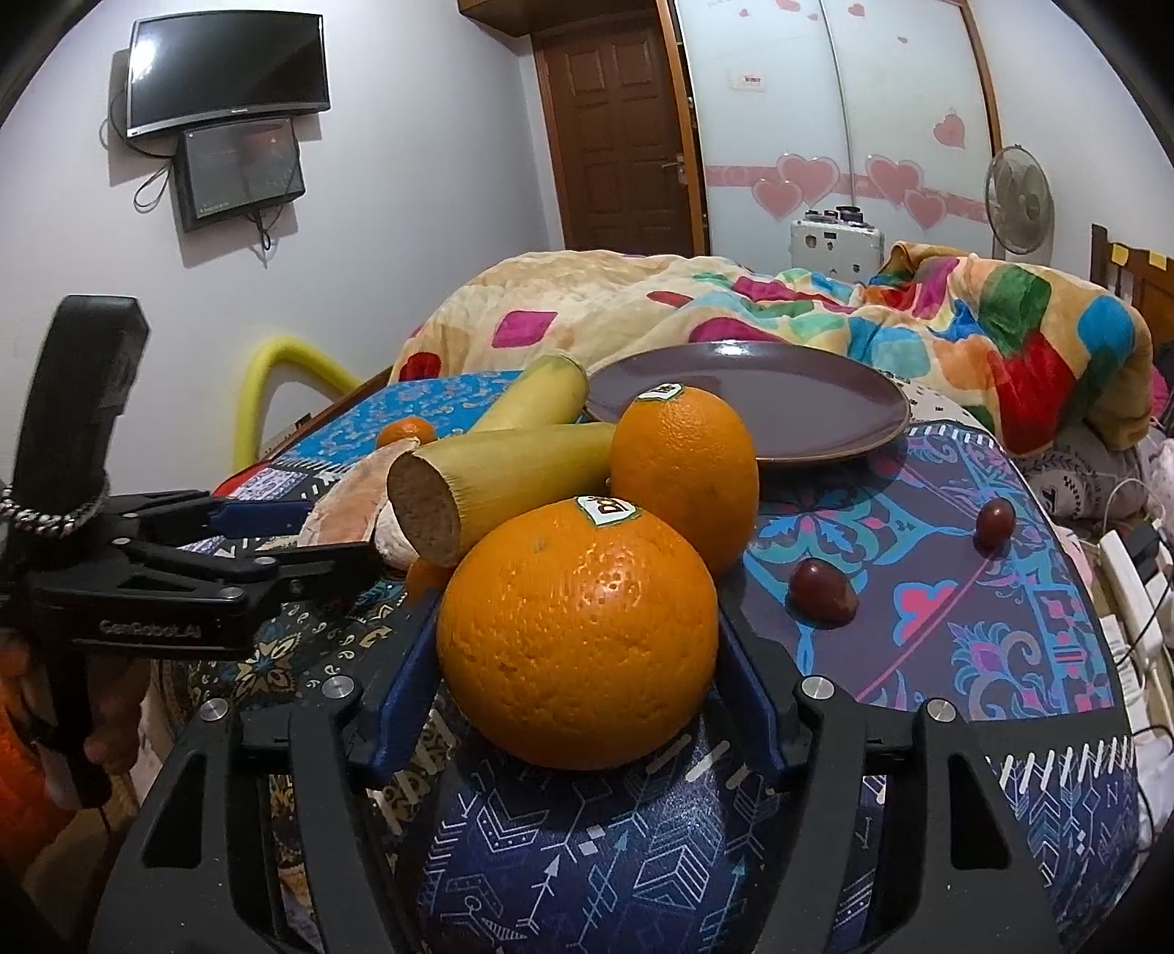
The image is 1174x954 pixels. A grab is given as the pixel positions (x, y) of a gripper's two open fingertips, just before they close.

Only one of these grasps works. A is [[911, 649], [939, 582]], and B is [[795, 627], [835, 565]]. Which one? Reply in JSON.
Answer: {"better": "B", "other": "misses"}

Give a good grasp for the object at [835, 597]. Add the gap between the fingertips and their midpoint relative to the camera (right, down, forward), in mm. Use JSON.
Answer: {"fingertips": [[799, 660], [835, 545]], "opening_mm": 58, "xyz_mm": [81, 36, 131]}

